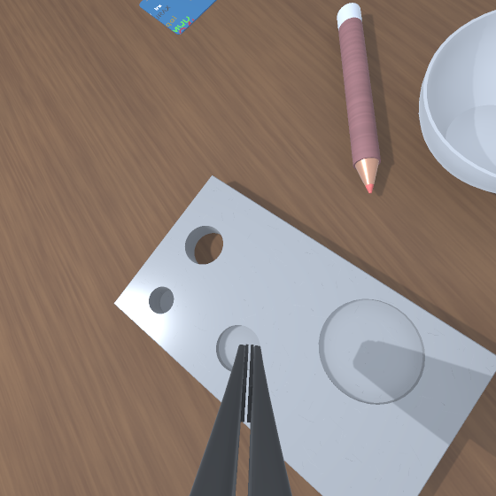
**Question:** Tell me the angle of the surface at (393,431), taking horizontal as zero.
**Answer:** 0 deg

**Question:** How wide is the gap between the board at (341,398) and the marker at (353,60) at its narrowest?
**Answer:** 39 millimetres

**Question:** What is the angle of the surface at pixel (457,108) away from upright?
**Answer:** 49 deg

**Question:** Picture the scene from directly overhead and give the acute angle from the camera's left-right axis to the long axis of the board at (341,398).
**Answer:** 37 deg

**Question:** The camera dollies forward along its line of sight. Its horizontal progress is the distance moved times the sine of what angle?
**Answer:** 18 deg

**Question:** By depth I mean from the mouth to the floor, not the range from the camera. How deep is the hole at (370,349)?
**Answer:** 3 millimetres

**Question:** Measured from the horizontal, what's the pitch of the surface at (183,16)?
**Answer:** 0 deg

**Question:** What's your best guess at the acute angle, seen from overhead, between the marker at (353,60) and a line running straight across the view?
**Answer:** 89 deg

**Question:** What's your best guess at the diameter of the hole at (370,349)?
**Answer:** 46 millimetres

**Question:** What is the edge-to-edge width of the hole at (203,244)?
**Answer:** 22 millimetres

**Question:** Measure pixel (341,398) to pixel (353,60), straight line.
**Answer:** 182 millimetres

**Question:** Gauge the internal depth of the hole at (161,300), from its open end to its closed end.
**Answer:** 13 millimetres

